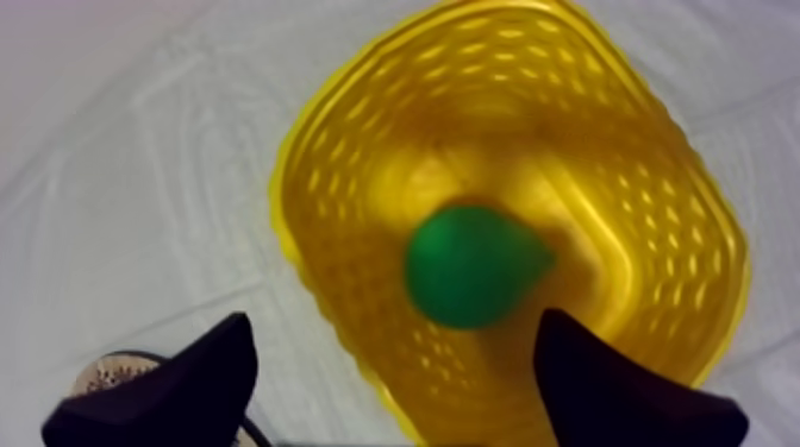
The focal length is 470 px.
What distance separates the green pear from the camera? Roughly 284 mm from the viewpoint.
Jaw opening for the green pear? That'd be about 84 mm.
